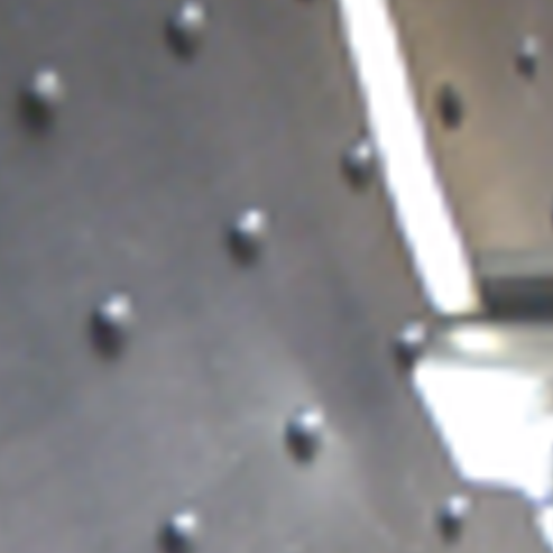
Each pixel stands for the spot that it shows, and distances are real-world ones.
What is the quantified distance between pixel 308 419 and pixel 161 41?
0.160 feet

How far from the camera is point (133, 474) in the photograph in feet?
0.433

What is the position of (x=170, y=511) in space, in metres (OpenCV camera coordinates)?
(-0.015, 0.025, 0.135)

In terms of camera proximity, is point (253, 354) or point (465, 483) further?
point (465, 483)

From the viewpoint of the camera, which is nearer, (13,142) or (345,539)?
(13,142)

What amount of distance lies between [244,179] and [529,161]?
0.067 metres

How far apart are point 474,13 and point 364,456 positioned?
6.7cm

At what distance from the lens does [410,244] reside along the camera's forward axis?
16.5cm

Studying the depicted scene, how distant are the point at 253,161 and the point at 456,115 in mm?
47

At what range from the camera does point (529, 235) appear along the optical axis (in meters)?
0.184

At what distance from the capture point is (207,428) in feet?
0.458

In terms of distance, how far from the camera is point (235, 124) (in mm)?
146

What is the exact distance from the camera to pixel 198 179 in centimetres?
14.1

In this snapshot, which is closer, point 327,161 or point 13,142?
point 13,142

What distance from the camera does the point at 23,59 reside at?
12.6 cm

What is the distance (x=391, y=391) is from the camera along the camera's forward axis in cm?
16.1

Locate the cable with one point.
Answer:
[373,50]

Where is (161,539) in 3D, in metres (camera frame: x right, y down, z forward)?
(-0.016, 0.027, 0.134)
